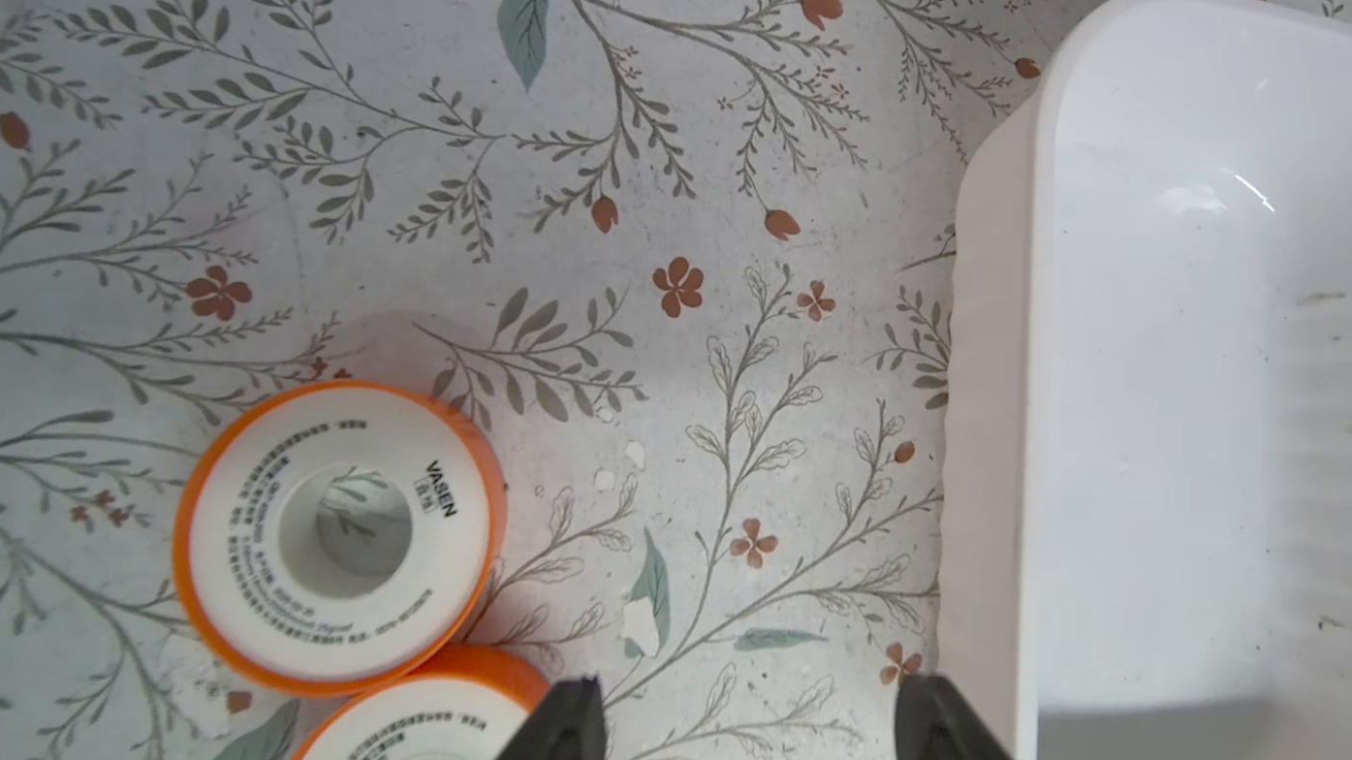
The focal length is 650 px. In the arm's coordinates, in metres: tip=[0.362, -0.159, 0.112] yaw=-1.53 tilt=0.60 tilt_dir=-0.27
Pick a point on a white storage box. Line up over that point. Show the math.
White storage box: at (1272, 422)
Going straight down, the gripper lands at: (699, 556)
Gap right in the picture ~ 0.206 m
Gap up in the picture ~ 0.038 m
Picture right, in the arm's axes = (cos(yaw), sin(yaw)) = (cos(-1.53), sin(-1.53)) = (0.041, -0.999)
Picture up, in the arm's axes = (-sin(yaw), cos(yaw)) = (0.999, 0.041)
Move = gap right * picture right + gap up * picture up = 0.206 * (0.041, -0.999) + 0.038 * (0.999, 0.041) = (0.046, -0.204) m
Goal = tip + move = (0.362, -0.159) + (0.046, -0.204) = (0.408, -0.363) m
Length of the move = sqrt(0.046**2 + (-0.204)**2) = 0.209 m
Lined up already (within 0.02 m)? 0.209 >= 0.02, so no
